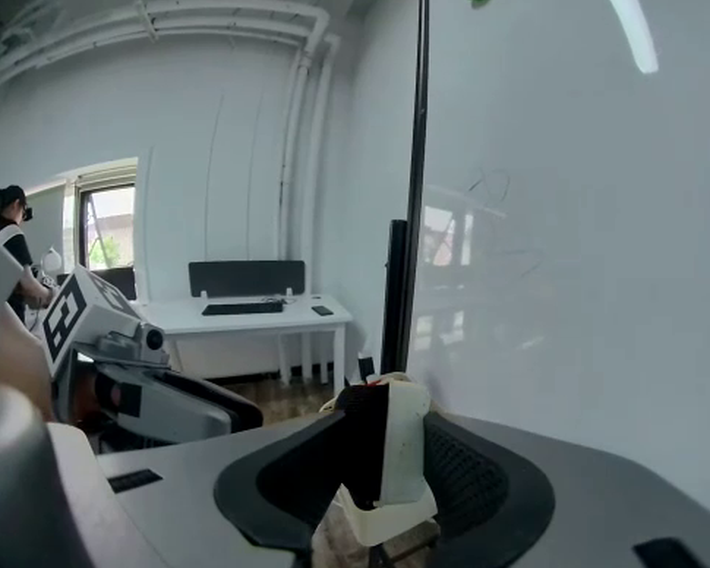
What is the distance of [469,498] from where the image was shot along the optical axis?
51mm

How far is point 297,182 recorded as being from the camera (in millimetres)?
1568

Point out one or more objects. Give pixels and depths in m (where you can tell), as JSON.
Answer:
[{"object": "box", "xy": [382, 524]}, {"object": "eraser", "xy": [382, 439], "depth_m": 0.092}]

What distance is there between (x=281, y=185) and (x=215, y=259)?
27.45 inches

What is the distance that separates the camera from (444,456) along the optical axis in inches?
2.85

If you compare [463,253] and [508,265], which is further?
[463,253]

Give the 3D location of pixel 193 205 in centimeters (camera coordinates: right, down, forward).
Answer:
(-113.2, -55.4, 137.9)

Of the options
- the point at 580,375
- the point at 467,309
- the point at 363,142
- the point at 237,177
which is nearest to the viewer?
the point at 580,375

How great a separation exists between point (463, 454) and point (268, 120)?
77.59 inches

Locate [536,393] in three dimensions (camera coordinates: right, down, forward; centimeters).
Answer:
(10.3, 6.2, 9.2)

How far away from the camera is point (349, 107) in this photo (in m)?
1.55

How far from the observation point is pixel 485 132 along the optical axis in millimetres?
124

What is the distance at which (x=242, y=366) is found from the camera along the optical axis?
166.3cm

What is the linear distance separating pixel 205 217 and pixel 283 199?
56.0cm

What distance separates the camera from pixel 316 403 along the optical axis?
152.5 cm

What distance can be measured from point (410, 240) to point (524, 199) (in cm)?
12.2

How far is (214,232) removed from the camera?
4.779ft

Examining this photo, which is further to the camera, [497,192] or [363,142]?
[363,142]
